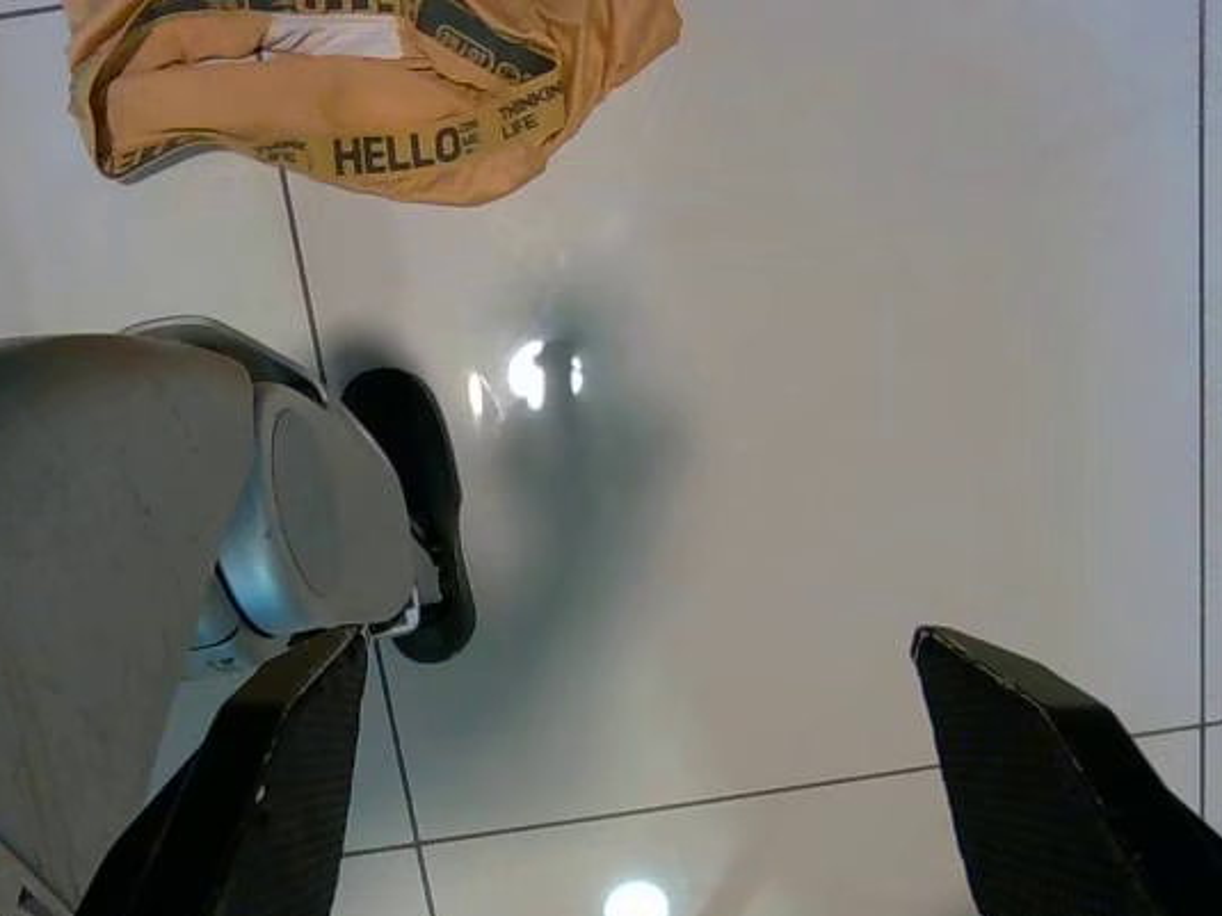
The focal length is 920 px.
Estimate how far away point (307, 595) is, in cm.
25.8
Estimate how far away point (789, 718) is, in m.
0.670
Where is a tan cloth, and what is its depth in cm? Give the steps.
Pixel: (373, 92)
Edge pixels: (71, 103), (599, 103)
Size in the image = 599 - 71 = 528 px
True size ~ 31.4 cm
Depth = focal length * true size / size in the image = 920 * 31.4 / 528 = 54.7 cm
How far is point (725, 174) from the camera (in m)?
0.584
